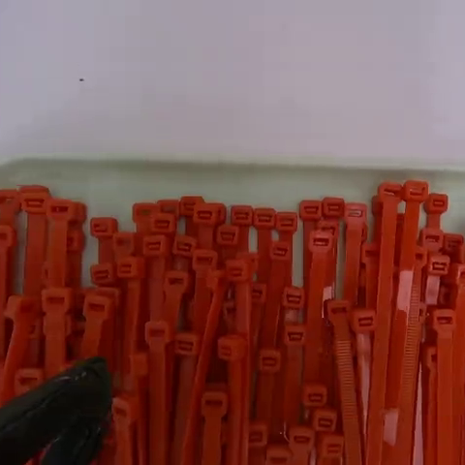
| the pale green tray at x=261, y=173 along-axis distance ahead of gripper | 8.7 cm |
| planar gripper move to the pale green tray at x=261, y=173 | 1.2 cm to the left and 2.5 cm up |
